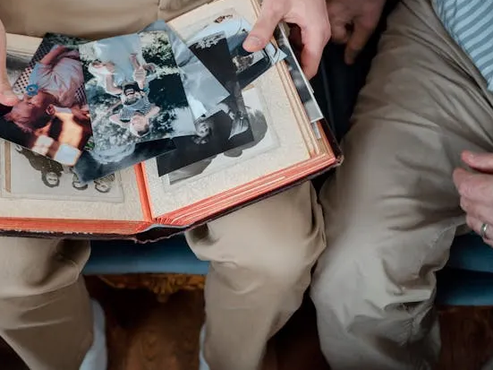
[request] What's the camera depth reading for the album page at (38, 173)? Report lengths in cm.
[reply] That's 93.2 centimetres.
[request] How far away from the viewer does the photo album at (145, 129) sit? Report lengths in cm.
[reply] The photo album at (145, 129) sits about 95.1 centimetres away.
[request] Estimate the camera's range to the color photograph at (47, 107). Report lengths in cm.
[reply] The depth is 96.5 centimetres.
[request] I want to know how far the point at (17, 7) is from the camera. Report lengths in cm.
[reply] Estimated at 110.8 centimetres.
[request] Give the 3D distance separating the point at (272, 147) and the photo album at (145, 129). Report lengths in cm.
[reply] My estimate is 12.4 centimetres.
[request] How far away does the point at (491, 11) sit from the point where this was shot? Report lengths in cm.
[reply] Estimated at 104.3 centimetres.
